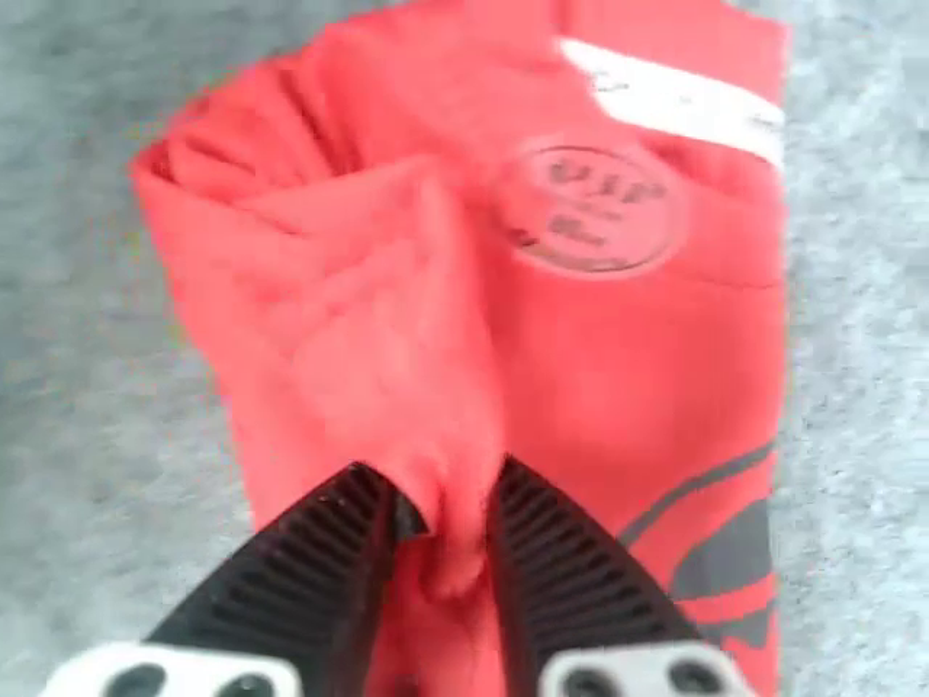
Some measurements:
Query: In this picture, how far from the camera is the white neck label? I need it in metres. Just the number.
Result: 0.133
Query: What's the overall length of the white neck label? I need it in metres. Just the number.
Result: 0.045
